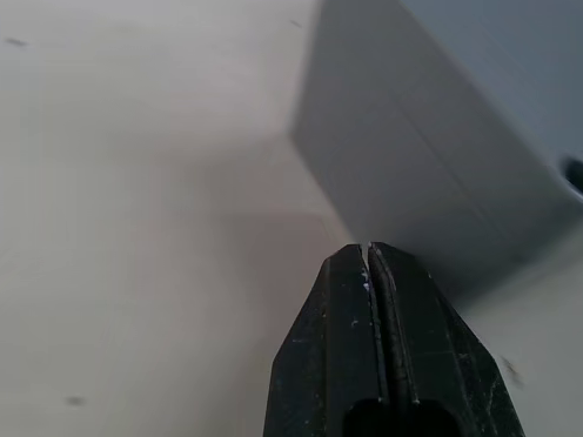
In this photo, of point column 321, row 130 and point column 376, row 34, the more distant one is point column 321, row 130.
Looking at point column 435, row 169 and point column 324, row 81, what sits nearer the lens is point column 435, row 169.
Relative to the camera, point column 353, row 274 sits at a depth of 78 millimeters.
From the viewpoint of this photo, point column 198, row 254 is 102 millimeters away.
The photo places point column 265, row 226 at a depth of 110 millimeters.
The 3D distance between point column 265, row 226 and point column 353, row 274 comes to 38 millimeters.
